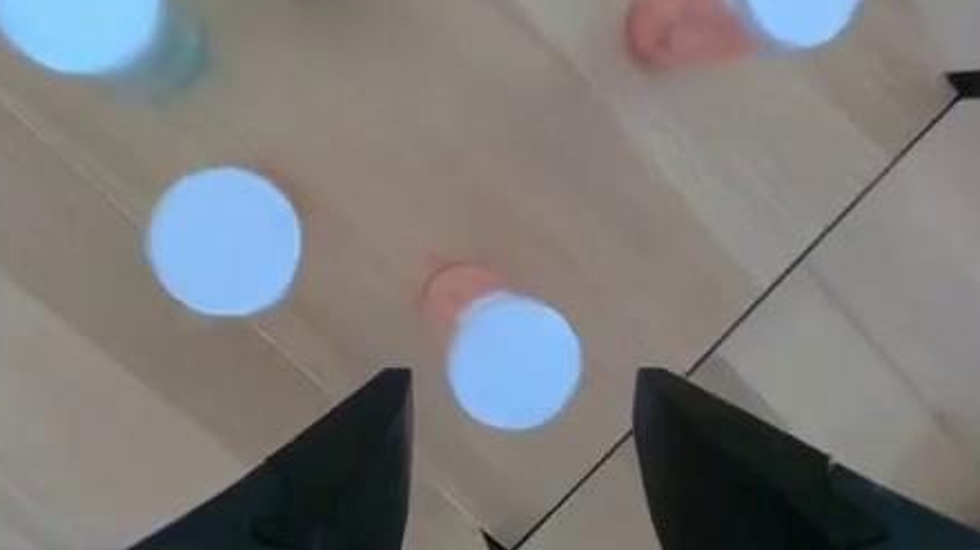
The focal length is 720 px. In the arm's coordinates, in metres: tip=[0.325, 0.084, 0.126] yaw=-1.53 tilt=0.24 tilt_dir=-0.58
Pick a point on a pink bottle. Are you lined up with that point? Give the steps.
Pink bottle: pixel (513, 357)
Where the gripper would land: (498, 339)
Gap right in the picture ≈ 0.004 m
Gap up in the picture ≈ -0.003 m
Picture right, in the arm's axes = (cos(yaw), sin(yaw)) = (cos(-1.53), sin(-1.53)) = (0.041, -0.999)
Picture up, in the arm's axes = (-sin(yaw), cos(yaw)) = (0.999, 0.041)
Move = gap right × picture right + gap up × picture up = 0.004 × (0.041, -0.999) + (-0.003) × (0.999, 0.041) = (-0.003, -0.004) m
Goal = tip + move = (0.325, 0.084) + (-0.003, -0.004) = (0.322, 0.080) m
Distance to move = √((-0.003)² + (-0.004)²) = 0.005 m
Lined up (within 0.02 m)? 0.005 < 0.02, so yes
